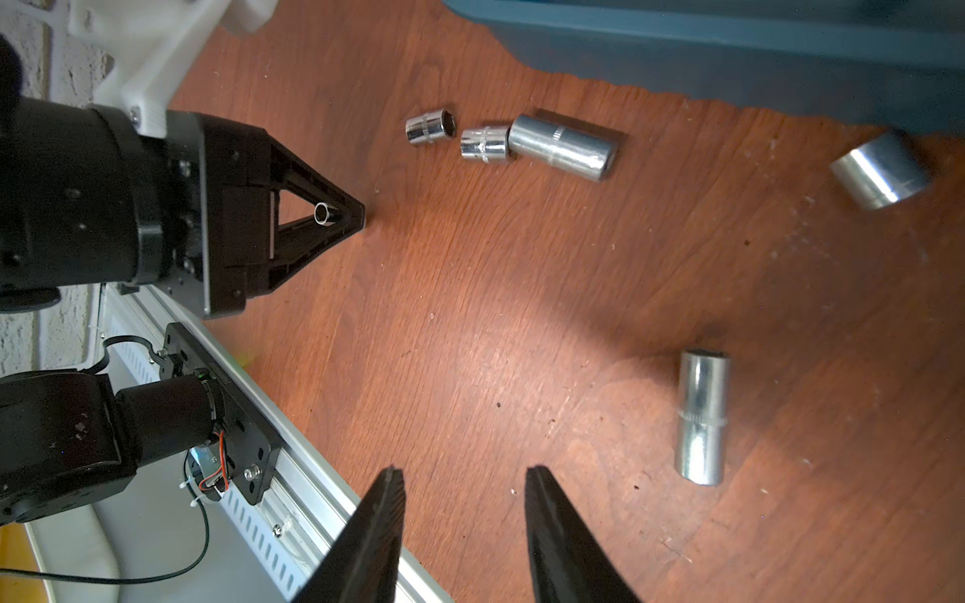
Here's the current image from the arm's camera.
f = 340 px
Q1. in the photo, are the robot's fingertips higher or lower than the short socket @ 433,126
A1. The robot's fingertips are lower in the photo.

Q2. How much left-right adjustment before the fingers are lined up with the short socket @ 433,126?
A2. Approximately 2.2 cm left.

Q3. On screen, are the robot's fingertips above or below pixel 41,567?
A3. The robot's fingertips appear above pixel 41,567 in the picture.

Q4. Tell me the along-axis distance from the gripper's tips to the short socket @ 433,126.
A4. 14.0 cm along the approach axis.

